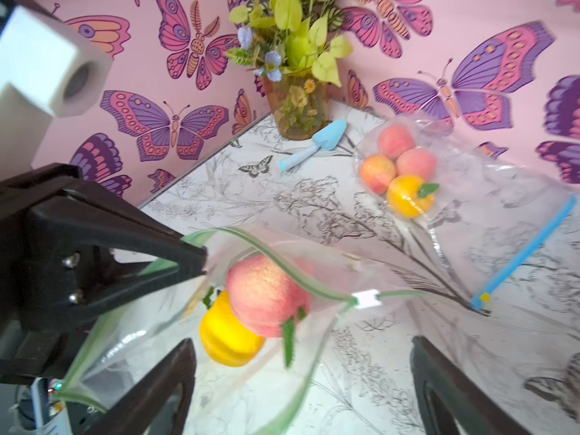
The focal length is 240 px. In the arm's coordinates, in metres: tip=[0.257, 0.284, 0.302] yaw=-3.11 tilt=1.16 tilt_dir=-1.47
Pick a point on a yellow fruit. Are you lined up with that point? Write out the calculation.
Yellow fruit: at (406, 203)
Going straight down, the gripper lands at: (341, 406)
Offset right in the image ≈ 0.134 m
Offset up in the image ≈ 0.252 m
Image right, in the arm's axes = (cos(yaw), sin(yaw)) = (cos(-3.11), sin(-3.11)) = (-1.000, -0.032)
Image up, in the arm's axes = (-sin(yaw), cos(yaw)) = (0.032, -1.000)
Move = offset right · image right + offset up · image up = 0.134 · (-1.000, -0.032) + 0.252 · (0.032, -1.000) = (-0.126, -0.256) m
New position = tip + move = (0.257, 0.284) + (-0.126, -0.256) = (0.131, 0.028) m
Length of the move = √((-0.126)² + (-0.256)²) = 0.285 m
Lined up (within 0.02 m)? 0.285 ≥ 0.02, so no
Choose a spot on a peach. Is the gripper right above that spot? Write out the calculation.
Peach: at (377, 171)
Going straight down, the gripper lands at: (341, 406)
Offset right in the image ≈ 0.098 m
Offset up in the image ≈ 0.316 m
Image right, in the arm's axes = (cos(yaw), sin(yaw)) = (cos(-3.11), sin(-3.11)) = (-1.000, -0.032)
Image up, in the arm's axes = (-sin(yaw), cos(yaw)) = (0.032, -1.000)
Move = offset right · image right + offset up · image up = 0.098 · (-1.000, -0.032) + 0.316 · (0.032, -1.000) = (-0.088, -0.319) m
New position = tip + move = (0.257, 0.284) + (-0.088, -0.319) = (0.169, -0.035) m
Length of the move = √((-0.088)² + (-0.319)²) = 0.331 m
Lined up (within 0.02 m)? 0.331 ≥ 0.02, so no
